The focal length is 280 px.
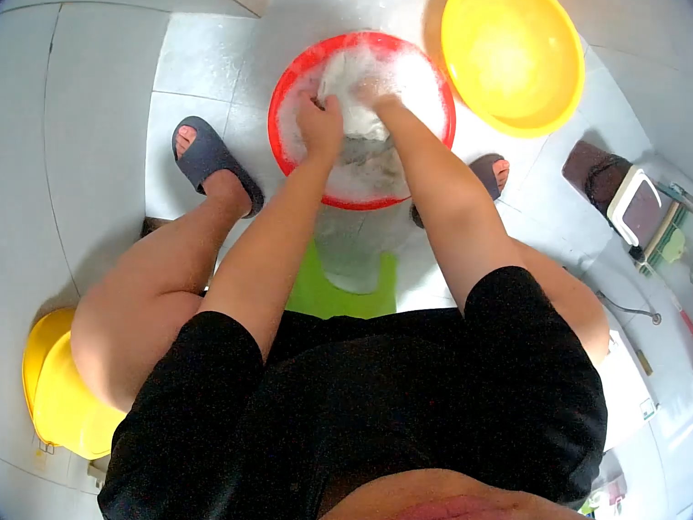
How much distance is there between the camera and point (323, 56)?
0.391 m

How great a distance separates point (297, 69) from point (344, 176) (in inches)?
9.36

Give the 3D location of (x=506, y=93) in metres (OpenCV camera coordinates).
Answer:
(0.346, -0.360, 0.457)

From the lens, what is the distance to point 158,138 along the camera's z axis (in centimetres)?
51.7

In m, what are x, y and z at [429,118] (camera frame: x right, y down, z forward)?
(0.160, -0.274, 0.481)

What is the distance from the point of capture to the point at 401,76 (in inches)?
16.73

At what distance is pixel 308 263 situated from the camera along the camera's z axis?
68.6 centimetres

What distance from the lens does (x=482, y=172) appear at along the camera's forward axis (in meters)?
0.659

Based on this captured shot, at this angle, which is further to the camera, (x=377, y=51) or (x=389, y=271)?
(x=389, y=271)

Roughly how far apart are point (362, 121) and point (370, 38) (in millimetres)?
164

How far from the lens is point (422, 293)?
2.445 feet

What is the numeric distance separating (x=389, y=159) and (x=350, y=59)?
0.222 m

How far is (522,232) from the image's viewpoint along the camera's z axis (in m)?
0.757

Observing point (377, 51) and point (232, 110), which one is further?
point (232, 110)

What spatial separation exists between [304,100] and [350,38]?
0.143 m

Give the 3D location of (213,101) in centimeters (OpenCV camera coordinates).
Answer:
(-29.1, -34.6, 49.6)

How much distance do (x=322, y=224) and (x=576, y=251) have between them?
3.352ft

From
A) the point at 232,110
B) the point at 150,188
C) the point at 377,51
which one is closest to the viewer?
the point at 377,51

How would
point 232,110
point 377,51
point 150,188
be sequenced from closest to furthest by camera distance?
point 377,51 < point 232,110 < point 150,188

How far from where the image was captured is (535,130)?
0.493m

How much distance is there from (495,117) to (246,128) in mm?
543

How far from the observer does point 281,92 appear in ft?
1.409
